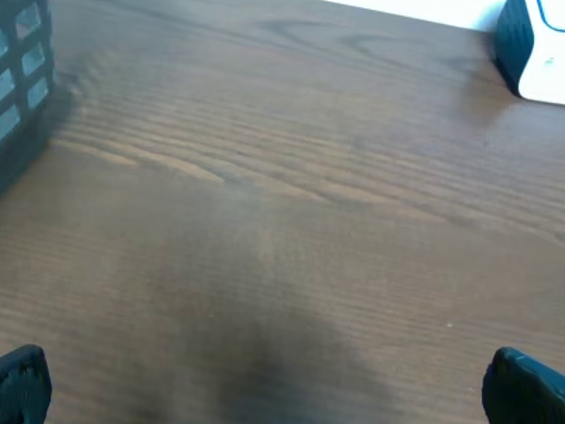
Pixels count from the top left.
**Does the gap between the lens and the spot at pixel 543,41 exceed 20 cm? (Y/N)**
Y

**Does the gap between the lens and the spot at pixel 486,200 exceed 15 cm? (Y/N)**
Y

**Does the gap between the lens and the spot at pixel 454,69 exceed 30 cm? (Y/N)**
Y

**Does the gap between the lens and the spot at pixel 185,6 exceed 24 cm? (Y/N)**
Y

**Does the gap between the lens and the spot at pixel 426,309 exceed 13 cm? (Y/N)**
Y

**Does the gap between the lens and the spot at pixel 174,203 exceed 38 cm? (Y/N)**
N

